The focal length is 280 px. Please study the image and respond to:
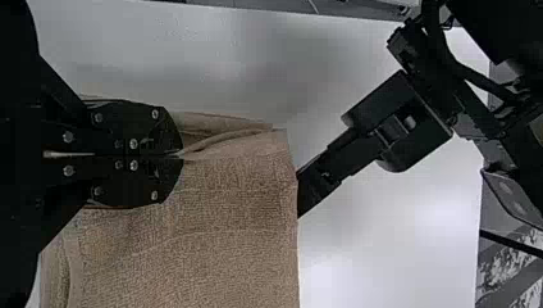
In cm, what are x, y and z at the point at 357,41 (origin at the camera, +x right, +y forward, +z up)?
(9.0, 30.3, 12.2)

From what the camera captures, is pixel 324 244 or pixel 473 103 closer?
pixel 473 103

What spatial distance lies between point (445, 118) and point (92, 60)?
0.241m

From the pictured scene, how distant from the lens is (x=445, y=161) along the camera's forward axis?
41.8 cm

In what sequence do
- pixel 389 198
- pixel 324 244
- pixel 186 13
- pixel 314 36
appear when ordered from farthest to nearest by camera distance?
pixel 389 198, pixel 324 244, pixel 314 36, pixel 186 13

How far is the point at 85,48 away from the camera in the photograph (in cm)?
18.6

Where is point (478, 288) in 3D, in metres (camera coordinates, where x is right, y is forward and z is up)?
(1.813, 2.464, -1.209)

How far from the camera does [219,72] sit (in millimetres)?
234

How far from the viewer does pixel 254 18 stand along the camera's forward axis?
0.800 ft

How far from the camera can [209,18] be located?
0.225 m

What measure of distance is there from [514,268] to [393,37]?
12.299ft

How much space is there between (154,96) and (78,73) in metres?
0.049

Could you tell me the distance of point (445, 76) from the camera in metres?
0.183

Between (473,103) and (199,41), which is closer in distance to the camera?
(473,103)

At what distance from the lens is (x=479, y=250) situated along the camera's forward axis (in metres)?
2.397

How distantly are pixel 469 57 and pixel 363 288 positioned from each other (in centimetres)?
37.0

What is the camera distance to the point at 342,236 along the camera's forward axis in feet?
1.077

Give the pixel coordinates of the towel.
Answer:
(211, 256)
